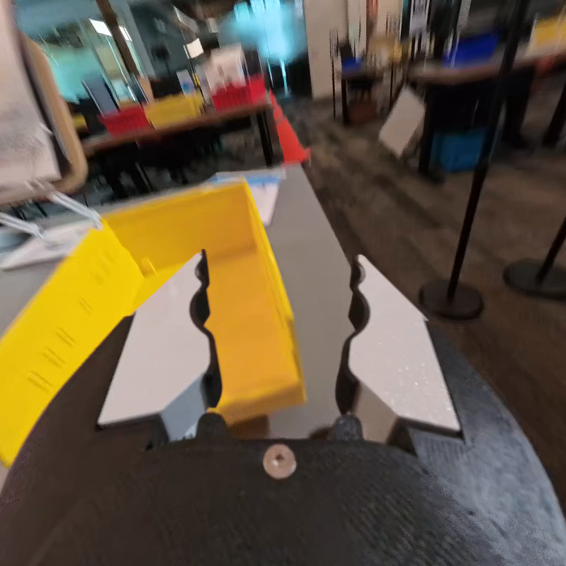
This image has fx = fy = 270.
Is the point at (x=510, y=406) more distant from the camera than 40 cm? yes
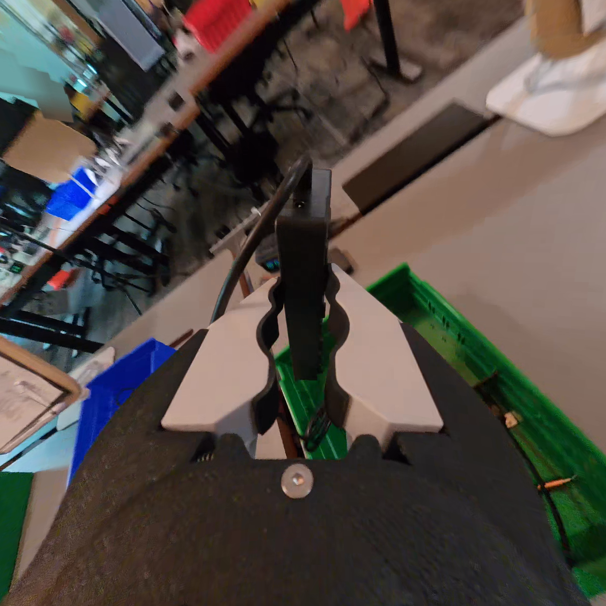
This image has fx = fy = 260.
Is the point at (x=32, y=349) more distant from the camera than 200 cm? yes
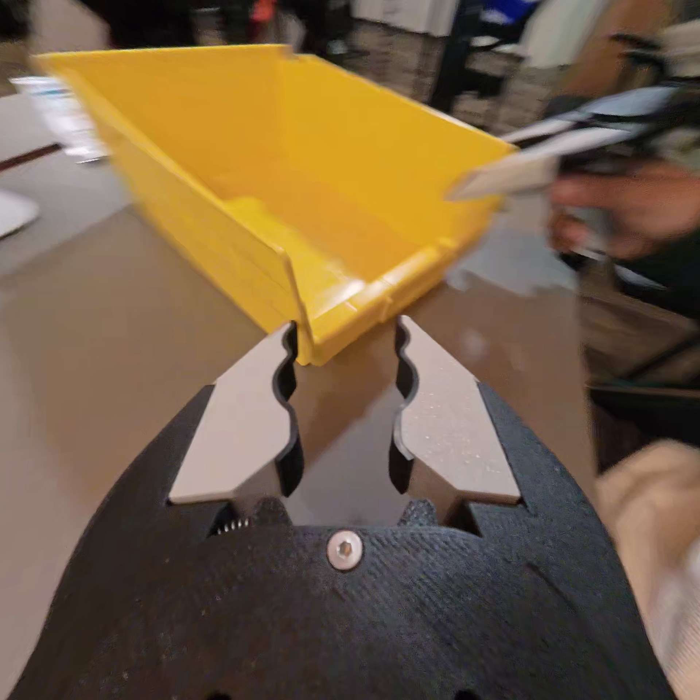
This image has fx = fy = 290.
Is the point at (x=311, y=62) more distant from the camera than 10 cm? yes
